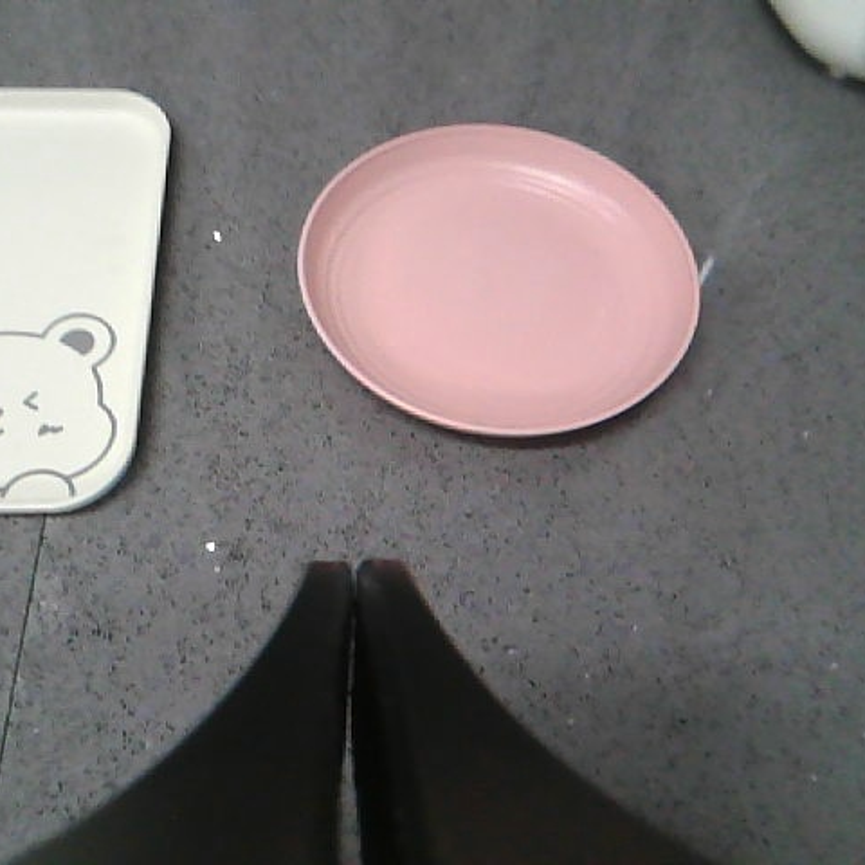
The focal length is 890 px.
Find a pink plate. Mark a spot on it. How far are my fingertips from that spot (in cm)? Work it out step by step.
Where the fingertips would meet: at (356, 629), depth ≈ 12.0 cm
Pink plate: at (498, 280), depth ≈ 46.9 cm
Forward = object depth - fingertip depth = 46.9 - 12.0 = 34.9 cm
Right of the fingertips ≈ 7.4 cm
Down from the fingertips ≈ -9.6 cm
Straight-line distance = √(forward² + right² + down²) = √(34.9² + 7.4² + (-9.6)²) = 36.9 cm
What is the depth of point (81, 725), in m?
0.354
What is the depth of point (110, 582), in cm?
38.4
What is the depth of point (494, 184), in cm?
49.7
